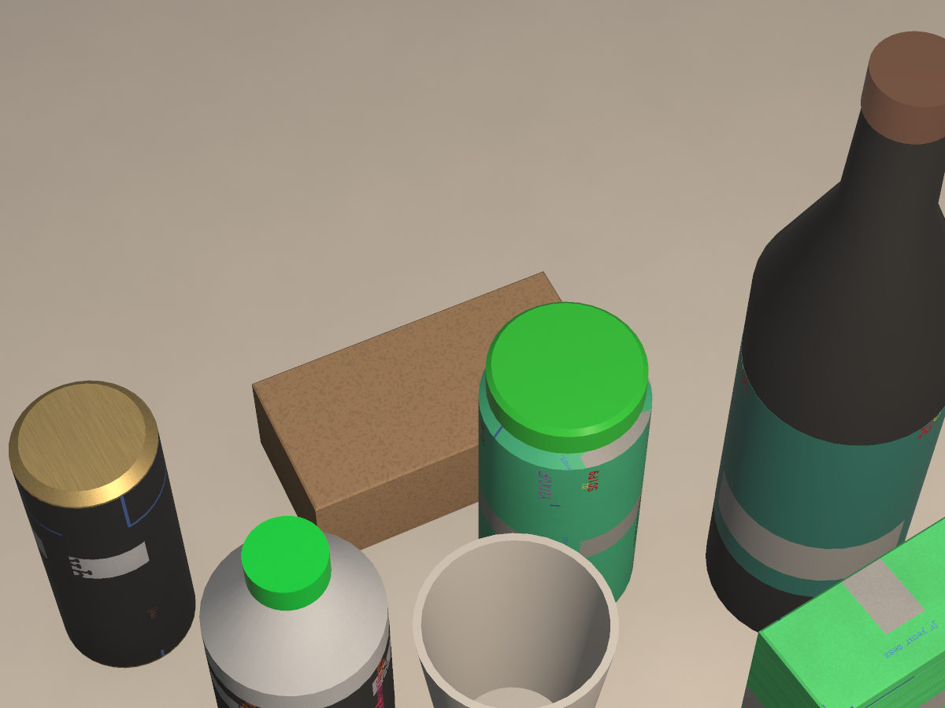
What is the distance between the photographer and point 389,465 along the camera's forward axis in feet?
2.88

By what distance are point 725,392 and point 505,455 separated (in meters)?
0.19

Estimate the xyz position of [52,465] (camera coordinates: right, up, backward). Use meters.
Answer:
(-0.147, -0.039, -0.776)

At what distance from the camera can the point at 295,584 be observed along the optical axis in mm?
748

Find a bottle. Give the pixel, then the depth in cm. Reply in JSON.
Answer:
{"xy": [841, 359], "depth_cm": 72.7}

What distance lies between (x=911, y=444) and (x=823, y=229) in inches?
3.87

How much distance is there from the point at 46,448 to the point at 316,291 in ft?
0.75

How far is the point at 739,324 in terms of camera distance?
973 mm

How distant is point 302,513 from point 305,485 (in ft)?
0.10

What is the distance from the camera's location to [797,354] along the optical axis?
0.73m

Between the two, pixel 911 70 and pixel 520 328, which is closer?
pixel 911 70

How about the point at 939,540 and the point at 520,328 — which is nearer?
the point at 939,540

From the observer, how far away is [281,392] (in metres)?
0.90

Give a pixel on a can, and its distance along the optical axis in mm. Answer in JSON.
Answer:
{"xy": [105, 521], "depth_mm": 782}

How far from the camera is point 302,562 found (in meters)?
0.75

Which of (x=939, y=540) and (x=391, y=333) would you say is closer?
(x=939, y=540)

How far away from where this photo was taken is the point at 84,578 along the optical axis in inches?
32.08

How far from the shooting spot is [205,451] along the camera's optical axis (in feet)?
3.07

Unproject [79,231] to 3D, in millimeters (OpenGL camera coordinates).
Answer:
(-178, 55, -1002)
